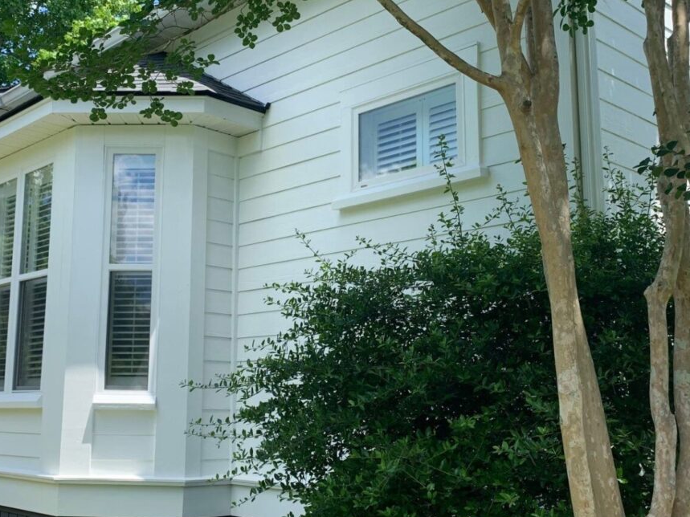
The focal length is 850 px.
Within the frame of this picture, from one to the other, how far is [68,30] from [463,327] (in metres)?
2.72

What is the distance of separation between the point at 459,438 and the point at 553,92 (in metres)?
1.46

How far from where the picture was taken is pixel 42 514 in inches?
260

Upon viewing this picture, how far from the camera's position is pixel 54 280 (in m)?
6.81

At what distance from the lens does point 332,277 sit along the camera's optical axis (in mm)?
4354

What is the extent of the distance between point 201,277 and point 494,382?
362 cm

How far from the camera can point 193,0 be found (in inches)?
182

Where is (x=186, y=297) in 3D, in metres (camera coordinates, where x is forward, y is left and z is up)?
(6.65, 1.26, -0.31)

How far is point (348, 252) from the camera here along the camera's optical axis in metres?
6.12

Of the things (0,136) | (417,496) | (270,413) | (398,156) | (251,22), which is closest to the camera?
(417,496)

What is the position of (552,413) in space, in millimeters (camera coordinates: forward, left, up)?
(3372, -791, -599)

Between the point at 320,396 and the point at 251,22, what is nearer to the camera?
the point at 320,396

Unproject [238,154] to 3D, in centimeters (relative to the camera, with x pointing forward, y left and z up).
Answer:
(721, 91, 89)

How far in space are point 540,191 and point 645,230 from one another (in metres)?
0.96

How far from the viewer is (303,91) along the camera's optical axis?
6.79m

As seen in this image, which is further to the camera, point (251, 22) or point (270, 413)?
point (251, 22)

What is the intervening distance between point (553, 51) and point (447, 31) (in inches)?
94.8

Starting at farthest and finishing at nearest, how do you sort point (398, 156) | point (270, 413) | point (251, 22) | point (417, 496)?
1. point (398, 156)
2. point (251, 22)
3. point (270, 413)
4. point (417, 496)

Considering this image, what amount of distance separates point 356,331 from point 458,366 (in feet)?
2.11

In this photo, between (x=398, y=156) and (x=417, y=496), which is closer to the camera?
(x=417, y=496)

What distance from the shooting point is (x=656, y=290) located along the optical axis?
122 inches

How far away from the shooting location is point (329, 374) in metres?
3.97

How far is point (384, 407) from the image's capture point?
3.88 meters
